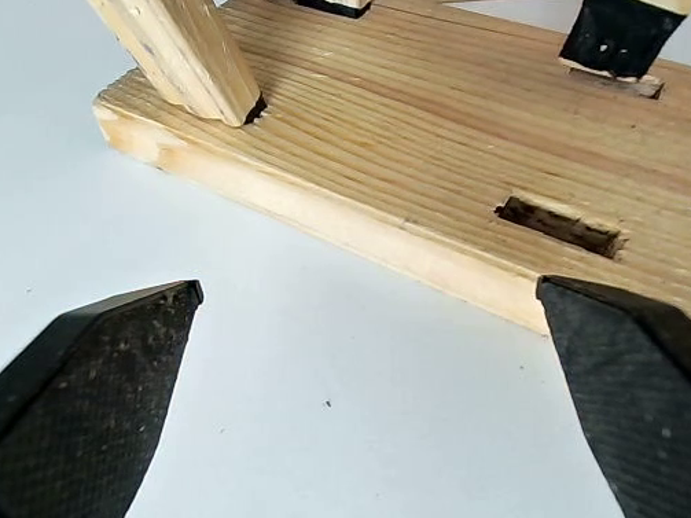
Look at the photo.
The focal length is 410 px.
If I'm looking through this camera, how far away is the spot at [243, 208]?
About 178mm
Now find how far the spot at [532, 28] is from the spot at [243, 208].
About 159mm
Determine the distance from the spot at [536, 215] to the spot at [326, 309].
About 80mm
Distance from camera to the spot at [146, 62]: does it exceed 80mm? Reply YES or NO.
YES
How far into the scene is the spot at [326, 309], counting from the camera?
About 150mm
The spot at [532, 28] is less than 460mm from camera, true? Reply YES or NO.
YES
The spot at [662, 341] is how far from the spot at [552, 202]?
About 90mm
